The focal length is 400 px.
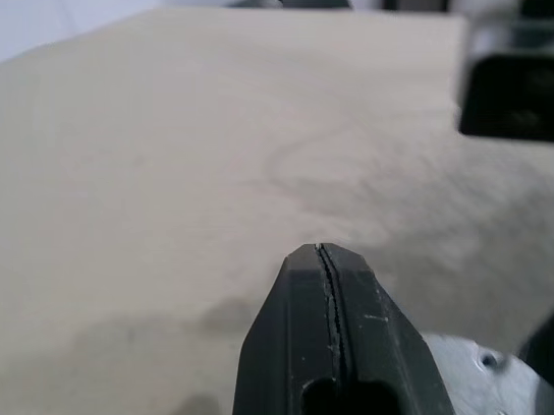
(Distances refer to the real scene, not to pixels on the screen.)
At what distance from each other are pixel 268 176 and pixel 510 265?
0.140 metres

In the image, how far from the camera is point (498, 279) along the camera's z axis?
0.541 feet

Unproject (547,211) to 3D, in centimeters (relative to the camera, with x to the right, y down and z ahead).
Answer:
(13.4, 0.2, 19.5)

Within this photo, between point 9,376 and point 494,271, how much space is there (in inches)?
8.02

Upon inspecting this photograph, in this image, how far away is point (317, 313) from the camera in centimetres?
6.8

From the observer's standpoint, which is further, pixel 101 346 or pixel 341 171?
pixel 341 171

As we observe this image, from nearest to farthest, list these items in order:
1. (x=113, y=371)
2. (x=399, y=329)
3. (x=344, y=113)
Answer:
(x=399, y=329), (x=113, y=371), (x=344, y=113)

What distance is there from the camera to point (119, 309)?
0.180m

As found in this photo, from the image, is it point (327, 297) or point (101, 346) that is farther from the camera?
point (101, 346)

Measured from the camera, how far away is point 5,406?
0.486 feet

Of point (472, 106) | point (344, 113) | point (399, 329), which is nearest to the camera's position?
point (399, 329)

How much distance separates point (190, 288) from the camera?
0.184 meters

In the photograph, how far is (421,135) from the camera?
0.878 ft

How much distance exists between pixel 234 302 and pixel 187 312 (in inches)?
0.81

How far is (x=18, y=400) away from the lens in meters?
0.149

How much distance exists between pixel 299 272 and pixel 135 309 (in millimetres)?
124

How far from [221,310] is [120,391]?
0.049 metres

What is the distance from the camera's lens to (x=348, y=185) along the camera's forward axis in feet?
0.760

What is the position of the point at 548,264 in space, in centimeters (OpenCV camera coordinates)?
(11.6, 2.5, 16.8)

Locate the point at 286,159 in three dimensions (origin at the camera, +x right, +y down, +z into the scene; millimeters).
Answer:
(6, -31, 263)

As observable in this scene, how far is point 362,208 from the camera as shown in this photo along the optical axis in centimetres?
21.5

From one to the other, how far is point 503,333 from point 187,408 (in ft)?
0.387

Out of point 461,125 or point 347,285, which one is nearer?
point 347,285
